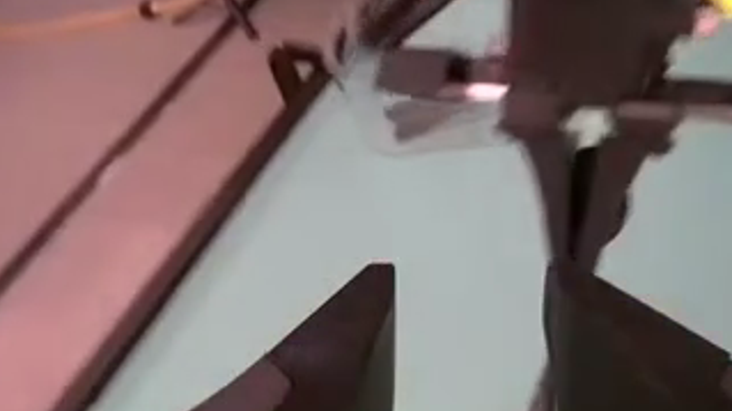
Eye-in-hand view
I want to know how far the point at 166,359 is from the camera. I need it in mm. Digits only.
608

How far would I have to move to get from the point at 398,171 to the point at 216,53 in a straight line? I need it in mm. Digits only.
1849

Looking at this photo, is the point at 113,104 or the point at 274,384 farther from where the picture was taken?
point at 113,104

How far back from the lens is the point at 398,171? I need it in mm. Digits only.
686

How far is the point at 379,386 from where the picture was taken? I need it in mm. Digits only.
84

